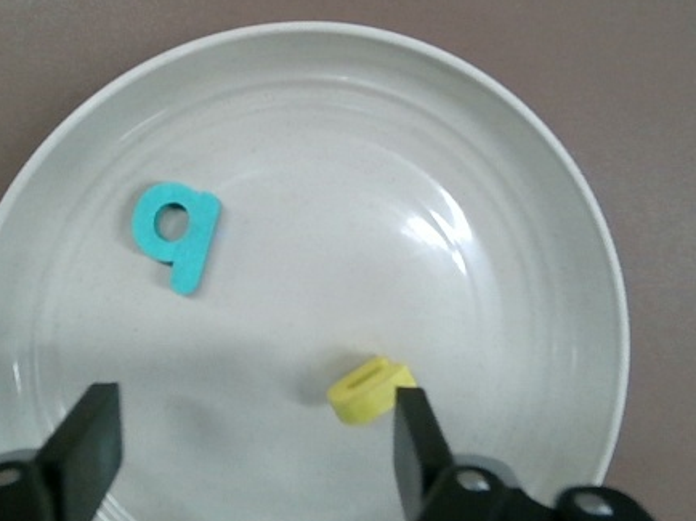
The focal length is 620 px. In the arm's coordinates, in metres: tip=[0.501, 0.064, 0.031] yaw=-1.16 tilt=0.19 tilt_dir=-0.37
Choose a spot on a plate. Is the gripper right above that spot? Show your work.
Plate: pixel (411, 222)
Going straight down, the gripper lands at: (253, 378)
Offset right in the image ≈ 0.052 m
Offset up in the image ≈ 0.048 m
Image right, in the arm's axes = (cos(yaw), sin(yaw)) = (cos(-1.16), sin(-1.16)) = (0.399, -0.917)
Image up, in the arm's axes = (-sin(yaw), cos(yaw)) = (0.917, 0.399)
Move = offset right · image right + offset up · image up = 0.052 · (0.399, -0.917) + 0.048 · (0.917, 0.399) = (0.065, -0.029) m
Goal = tip + move = (0.501, 0.064) + (0.065, -0.029) = (0.566, 0.035) m
Length of the move = √(0.065² + (-0.029)²) = 0.071 m
Lined up (within 0.02 m)? 0.071 ≥ 0.02, so no
